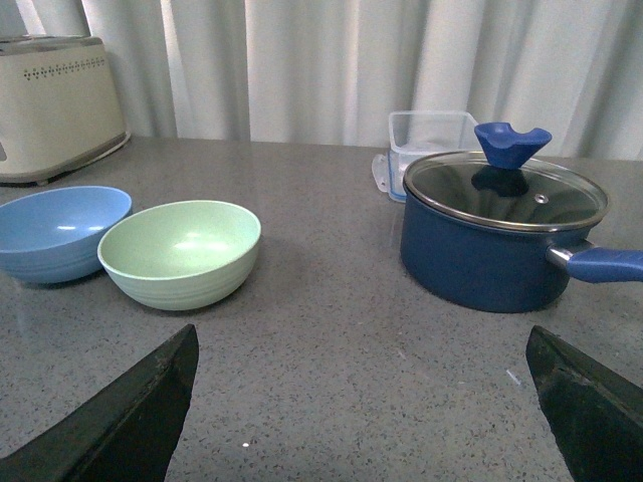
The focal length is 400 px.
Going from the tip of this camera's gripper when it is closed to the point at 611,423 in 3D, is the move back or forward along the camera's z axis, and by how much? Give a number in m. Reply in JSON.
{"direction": "back", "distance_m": 0.026}

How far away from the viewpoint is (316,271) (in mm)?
403

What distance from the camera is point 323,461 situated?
0.234 m

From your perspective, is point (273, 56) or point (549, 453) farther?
point (273, 56)

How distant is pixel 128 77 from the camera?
2.455 ft

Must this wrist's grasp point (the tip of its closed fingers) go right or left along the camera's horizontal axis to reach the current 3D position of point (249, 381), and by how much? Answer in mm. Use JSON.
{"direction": "left", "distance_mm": 59}

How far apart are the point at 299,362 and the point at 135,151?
610 mm

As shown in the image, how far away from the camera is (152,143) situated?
78.3cm

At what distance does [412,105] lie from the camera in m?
0.724

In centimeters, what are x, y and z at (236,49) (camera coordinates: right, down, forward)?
(-15.8, -36.3, 73.5)

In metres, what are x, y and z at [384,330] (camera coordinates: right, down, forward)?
(0.051, 0.070, 0.330)

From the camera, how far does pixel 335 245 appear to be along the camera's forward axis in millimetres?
448

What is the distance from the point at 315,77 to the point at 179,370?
719mm

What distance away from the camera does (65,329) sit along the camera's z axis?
0.328 metres

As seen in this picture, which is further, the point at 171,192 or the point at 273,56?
the point at 273,56

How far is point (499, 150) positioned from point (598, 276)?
0.124 metres

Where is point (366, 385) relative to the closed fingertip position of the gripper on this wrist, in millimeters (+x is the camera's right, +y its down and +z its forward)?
(23, 76, 181)

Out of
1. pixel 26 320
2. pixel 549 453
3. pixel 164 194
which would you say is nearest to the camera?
pixel 549 453

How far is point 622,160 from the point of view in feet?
2.304

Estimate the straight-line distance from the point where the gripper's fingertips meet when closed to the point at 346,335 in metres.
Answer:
0.230

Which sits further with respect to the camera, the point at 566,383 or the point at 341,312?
the point at 341,312

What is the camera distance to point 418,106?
2.336 feet

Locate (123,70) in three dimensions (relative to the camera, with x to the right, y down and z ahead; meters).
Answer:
(-0.371, -0.328, 0.741)

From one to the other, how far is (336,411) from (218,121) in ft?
2.181

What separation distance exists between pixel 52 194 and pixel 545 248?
486mm

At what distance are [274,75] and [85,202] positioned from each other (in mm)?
413

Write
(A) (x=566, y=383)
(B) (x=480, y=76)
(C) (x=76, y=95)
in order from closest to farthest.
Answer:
(A) (x=566, y=383), (C) (x=76, y=95), (B) (x=480, y=76)
